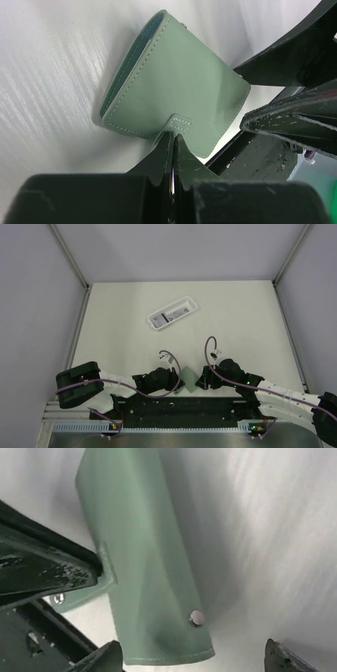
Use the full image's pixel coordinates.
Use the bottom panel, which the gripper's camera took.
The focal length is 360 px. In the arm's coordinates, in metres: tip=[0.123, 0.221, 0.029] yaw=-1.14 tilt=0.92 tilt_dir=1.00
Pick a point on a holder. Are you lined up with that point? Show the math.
Holder: pixel (138, 533)
Going straight down, the gripper lands at: (193, 649)
Gap right in the picture ≈ -0.019 m
Gap up in the picture ≈ 0.047 m
Picture right, in the arm's axes = (cos(yaw), sin(yaw)) = (cos(-1.14), sin(-1.14)) = (0.418, -0.909)
Picture up, in the arm's axes = (-sin(yaw), cos(yaw)) = (0.909, 0.418)
Move = gap right × picture right + gap up × picture up = -0.019 × (0.418, -0.909) + 0.047 × (0.909, 0.418) = (0.035, 0.037) m
Target = tip + move = (0.123, 0.221) + (0.035, 0.037) = (0.158, 0.258) m
Distance to move = √(0.035² + 0.037²) = 0.051 m
Lined up (within 0.02 m)? 0.051 ≥ 0.02, so no
